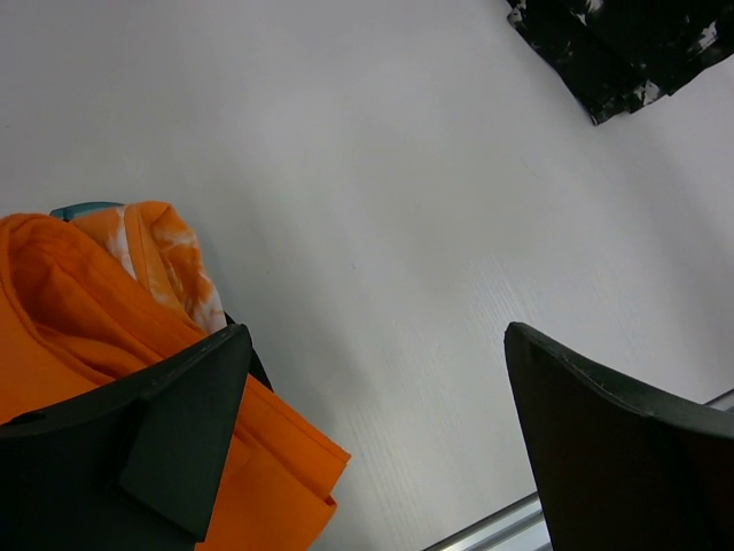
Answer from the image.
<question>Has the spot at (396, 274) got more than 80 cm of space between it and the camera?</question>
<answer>no</answer>
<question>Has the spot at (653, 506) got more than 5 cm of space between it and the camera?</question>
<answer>yes</answer>
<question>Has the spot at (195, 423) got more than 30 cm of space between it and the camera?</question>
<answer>no</answer>
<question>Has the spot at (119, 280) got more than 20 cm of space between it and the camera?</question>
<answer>yes</answer>
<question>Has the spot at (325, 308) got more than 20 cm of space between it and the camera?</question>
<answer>yes</answer>
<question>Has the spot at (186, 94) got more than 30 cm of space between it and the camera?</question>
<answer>yes</answer>
